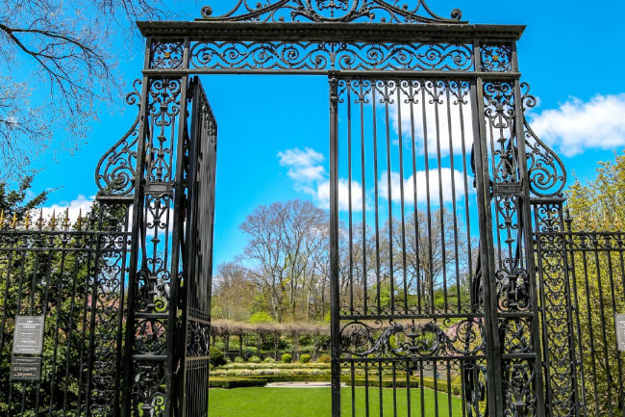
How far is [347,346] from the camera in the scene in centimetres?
630

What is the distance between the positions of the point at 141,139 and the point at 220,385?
19.6 m

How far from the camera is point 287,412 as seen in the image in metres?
17.6

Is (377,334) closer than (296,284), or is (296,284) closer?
(377,334)

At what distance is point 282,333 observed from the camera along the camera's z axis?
108ft

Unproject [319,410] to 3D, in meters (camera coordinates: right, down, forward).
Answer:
(0.21, 5.87, 17.87)

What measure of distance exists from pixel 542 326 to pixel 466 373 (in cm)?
92

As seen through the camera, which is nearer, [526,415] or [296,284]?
[526,415]

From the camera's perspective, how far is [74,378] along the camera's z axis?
28.5 feet

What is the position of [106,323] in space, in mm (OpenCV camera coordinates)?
(-2038, 1126, 6082)

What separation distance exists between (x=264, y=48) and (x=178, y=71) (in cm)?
96

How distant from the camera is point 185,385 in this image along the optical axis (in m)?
6.15

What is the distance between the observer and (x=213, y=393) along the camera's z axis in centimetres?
2225

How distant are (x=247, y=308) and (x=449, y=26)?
3141cm

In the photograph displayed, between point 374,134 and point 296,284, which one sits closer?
point 374,134

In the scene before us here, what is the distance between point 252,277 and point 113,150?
30.6m

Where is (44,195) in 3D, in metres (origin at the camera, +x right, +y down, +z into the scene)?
(-5.93, -0.31, 13.56)

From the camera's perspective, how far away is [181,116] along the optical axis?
6424 millimetres

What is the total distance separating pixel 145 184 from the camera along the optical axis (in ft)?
20.6

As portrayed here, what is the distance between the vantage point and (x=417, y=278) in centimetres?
601

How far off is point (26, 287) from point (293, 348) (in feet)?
82.6
